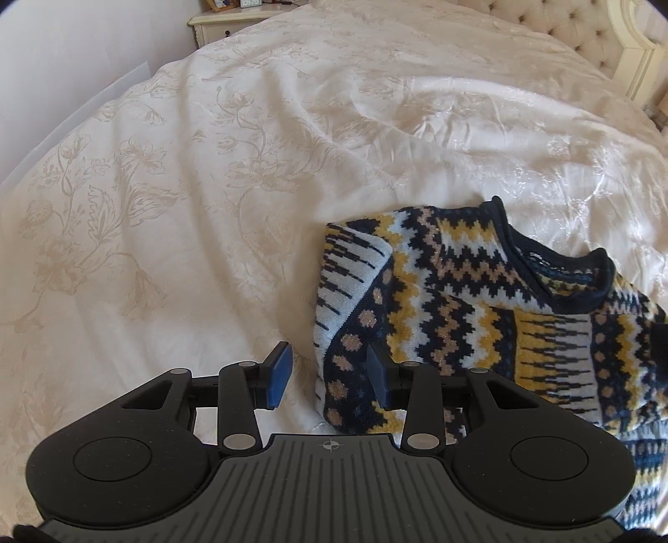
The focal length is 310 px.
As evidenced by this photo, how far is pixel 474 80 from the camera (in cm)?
44.6

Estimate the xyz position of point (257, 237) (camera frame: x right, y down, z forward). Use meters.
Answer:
(-0.059, -0.033, 0.244)

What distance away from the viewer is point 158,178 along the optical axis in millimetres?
263

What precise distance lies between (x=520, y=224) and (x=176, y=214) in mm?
340

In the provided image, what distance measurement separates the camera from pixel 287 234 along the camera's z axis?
0.25 meters

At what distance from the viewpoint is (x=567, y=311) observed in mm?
237

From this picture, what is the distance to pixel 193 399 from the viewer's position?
8.5cm

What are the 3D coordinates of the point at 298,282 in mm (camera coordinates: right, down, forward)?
(-24, 3, 228)

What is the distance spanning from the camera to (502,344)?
8.38 inches

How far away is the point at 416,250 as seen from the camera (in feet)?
0.82

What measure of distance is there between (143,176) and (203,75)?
0.26 m

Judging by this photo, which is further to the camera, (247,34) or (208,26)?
(208,26)

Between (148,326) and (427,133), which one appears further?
(427,133)

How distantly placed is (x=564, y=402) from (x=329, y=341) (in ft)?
0.66

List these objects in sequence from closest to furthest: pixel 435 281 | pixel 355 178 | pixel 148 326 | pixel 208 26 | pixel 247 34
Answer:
pixel 148 326, pixel 435 281, pixel 355 178, pixel 247 34, pixel 208 26

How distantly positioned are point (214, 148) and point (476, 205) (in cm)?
28.4

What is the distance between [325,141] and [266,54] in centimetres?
31.8

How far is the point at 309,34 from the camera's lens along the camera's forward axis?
54.1 cm

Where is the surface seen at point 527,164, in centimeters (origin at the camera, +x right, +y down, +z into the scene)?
(26.7, -15.5, 34.0)

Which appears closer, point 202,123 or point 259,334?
point 259,334

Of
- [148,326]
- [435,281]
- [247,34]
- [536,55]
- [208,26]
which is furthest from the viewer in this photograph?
[208,26]

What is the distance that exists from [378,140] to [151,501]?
0.35 metres

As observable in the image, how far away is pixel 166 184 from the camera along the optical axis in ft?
0.86
